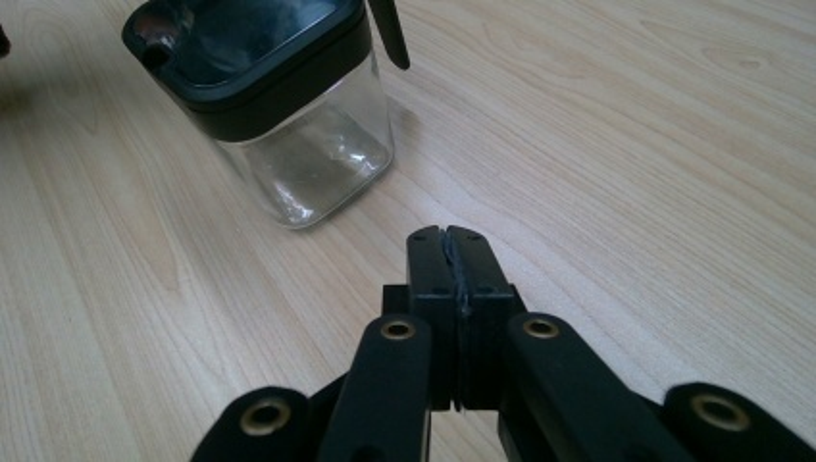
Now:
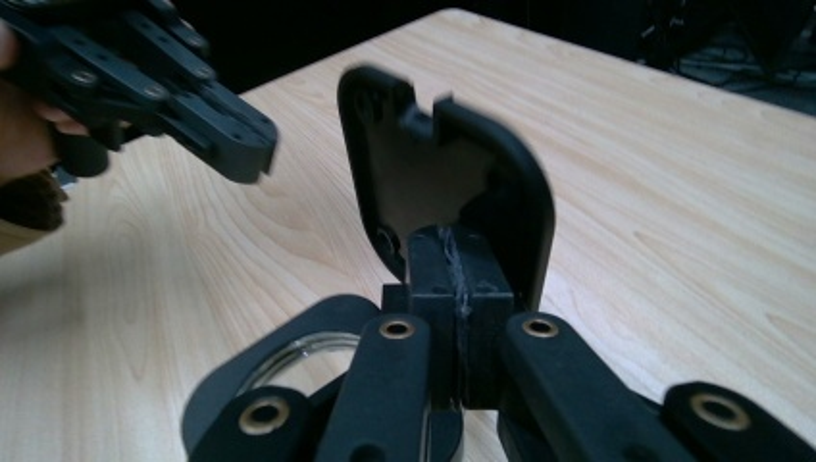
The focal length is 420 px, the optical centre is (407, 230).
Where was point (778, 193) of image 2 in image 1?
out of view
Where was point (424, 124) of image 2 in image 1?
out of view
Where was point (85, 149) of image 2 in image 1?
out of view
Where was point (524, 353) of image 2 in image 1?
on the gripper
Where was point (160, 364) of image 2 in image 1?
[115, 121]
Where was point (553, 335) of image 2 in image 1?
on the gripper
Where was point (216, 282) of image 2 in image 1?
hidden
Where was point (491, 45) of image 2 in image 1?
out of view
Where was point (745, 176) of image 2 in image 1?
out of view
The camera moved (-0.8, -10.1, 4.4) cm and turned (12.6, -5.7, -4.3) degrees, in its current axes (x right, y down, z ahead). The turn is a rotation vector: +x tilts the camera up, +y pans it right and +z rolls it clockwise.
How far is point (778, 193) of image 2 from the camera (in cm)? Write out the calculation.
Same point in image 1: out of view, so can't triangulate
Estimated depth ~ 26.5 cm
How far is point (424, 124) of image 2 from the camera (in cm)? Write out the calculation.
Same point in image 1: out of view, so can't triangulate
Estimated depth ~ 9.9 cm
